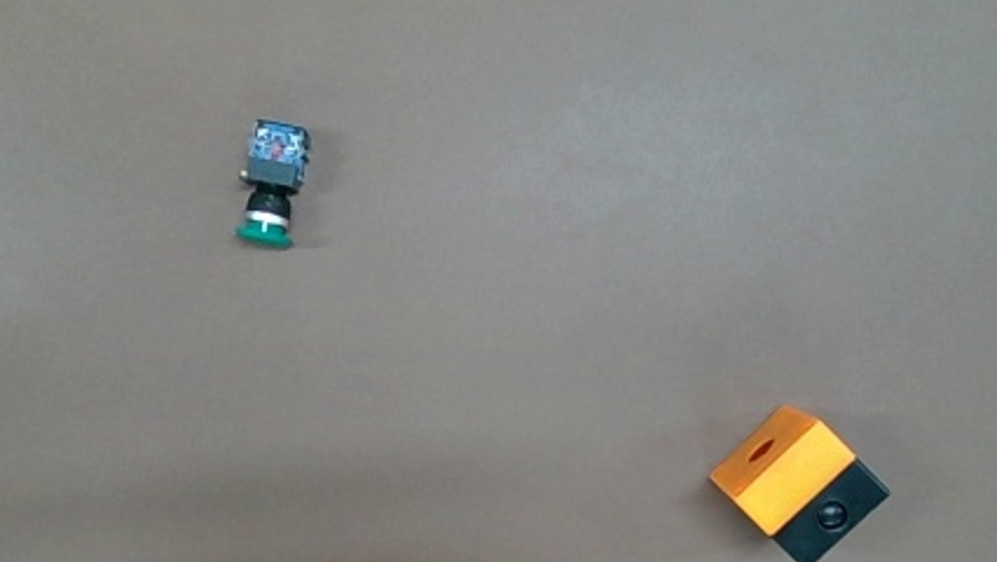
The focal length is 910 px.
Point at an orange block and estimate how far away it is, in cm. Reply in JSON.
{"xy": [796, 455], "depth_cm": 55.2}
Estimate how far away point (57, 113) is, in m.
0.627
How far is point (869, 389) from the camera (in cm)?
61.7
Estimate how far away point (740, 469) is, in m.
0.595
